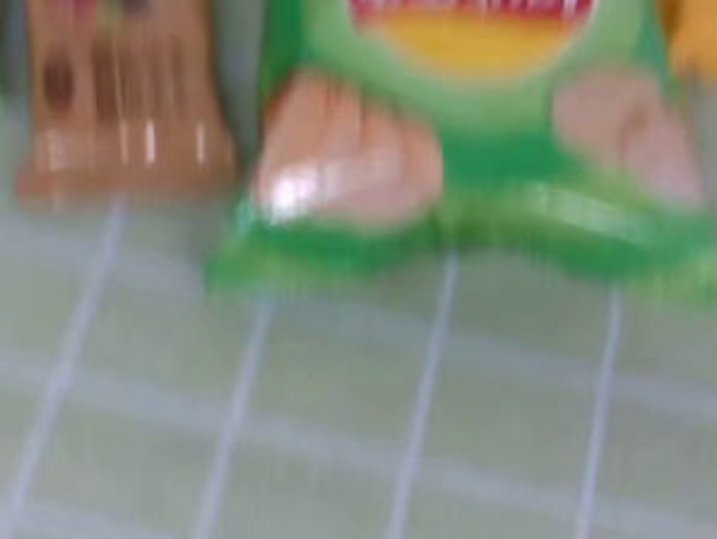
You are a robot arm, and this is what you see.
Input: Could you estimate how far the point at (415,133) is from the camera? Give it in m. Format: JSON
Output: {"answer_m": 0.380}
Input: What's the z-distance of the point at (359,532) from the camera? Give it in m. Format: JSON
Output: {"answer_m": 0.374}
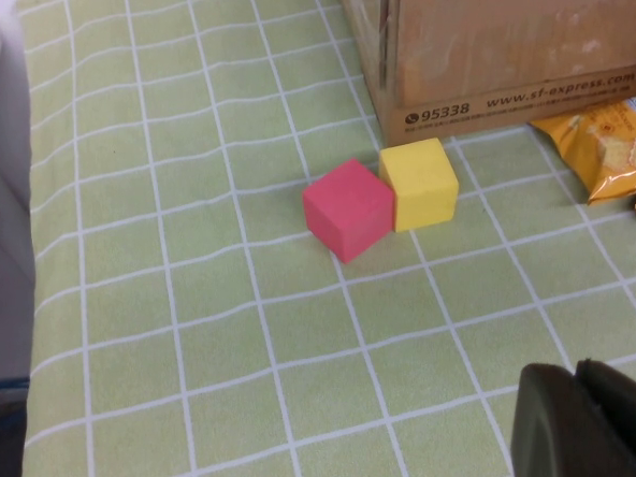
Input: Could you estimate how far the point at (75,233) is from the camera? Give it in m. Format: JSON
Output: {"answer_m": 0.418}
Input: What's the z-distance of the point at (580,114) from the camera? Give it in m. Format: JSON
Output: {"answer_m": 0.417}
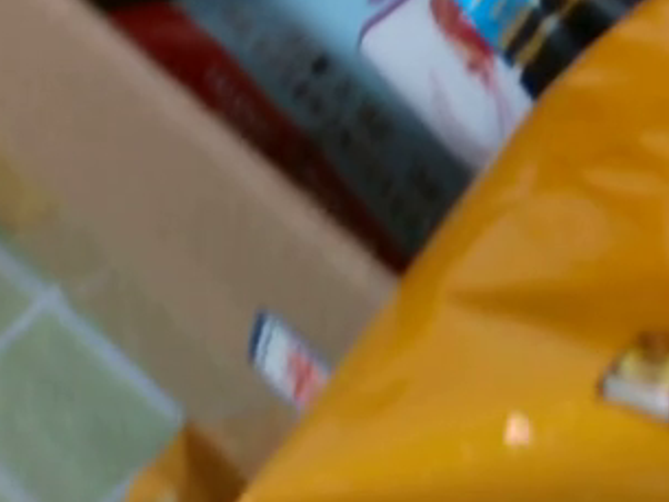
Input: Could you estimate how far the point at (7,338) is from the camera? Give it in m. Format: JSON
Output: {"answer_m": 0.325}
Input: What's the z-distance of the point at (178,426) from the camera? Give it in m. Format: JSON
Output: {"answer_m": 0.316}
